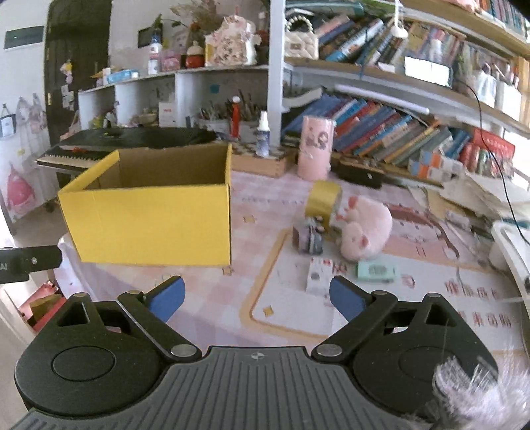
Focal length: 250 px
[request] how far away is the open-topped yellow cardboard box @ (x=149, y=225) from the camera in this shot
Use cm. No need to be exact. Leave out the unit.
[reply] 28
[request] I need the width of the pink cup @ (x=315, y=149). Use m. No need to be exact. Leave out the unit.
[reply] 0.08
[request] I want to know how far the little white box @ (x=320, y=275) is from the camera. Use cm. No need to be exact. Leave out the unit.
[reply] 30
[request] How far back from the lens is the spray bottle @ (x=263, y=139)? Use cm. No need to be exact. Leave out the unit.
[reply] 61
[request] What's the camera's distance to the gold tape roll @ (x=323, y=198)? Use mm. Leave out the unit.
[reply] 373
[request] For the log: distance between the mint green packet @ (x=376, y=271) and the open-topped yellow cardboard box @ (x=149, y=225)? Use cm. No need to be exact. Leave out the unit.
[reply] 30
